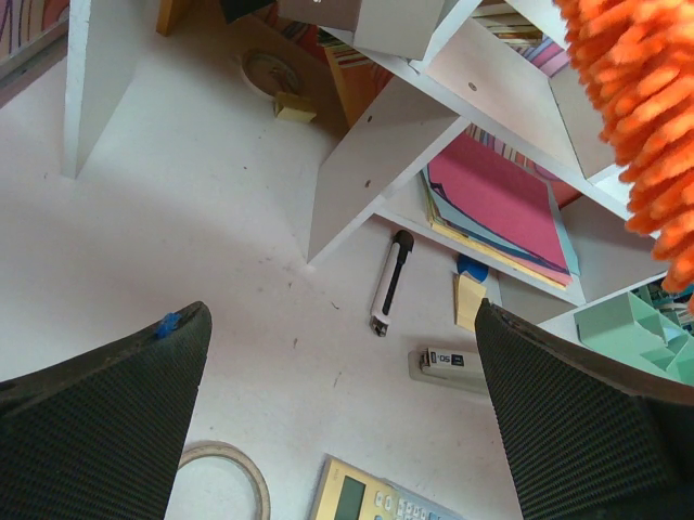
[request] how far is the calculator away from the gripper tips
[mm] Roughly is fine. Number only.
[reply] 281
